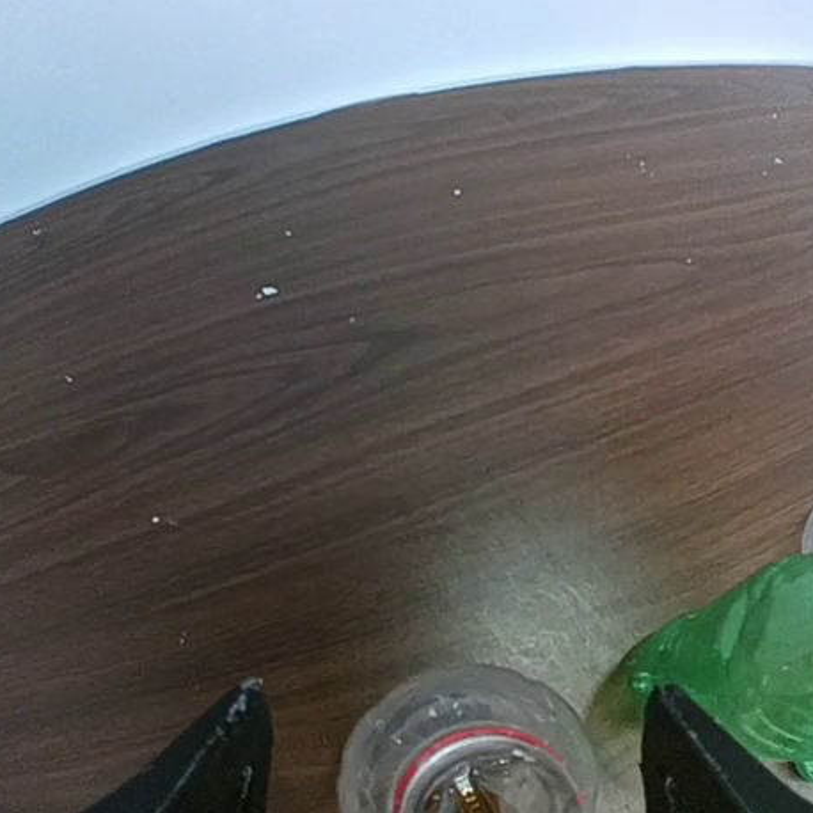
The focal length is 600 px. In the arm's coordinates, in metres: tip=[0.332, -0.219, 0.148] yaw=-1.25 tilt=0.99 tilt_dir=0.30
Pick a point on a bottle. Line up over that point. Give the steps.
Bottle: pixel (803, 659)
Spot straight below the gripper: (446, 735)
Error right in the picture: about 0.083 m
Error up in the picture: about 0.007 m
Picture right, in the arm's axes = (cos(yaw), sin(yaw)) = (cos(-1.25), sin(-1.25)) = (0.315, -0.949)
Picture up, in the arm's axes = (-sin(yaw), cos(yaw)) = (0.949, 0.315)
Move = error right * picture right + error up * picture up = 0.083 * (0.315, -0.949) + 0.007 * (0.949, 0.315) = (0.033, -0.077) m
Target = tip + move = (0.332, -0.219) + (0.033, -0.077) = (0.365, -0.296) m
Distance to move = sqrt(0.033^2 + (-0.077)^2) = 0.084 m
Lined up already (within 0.02 m)? 0.084 >= 0.02, so no
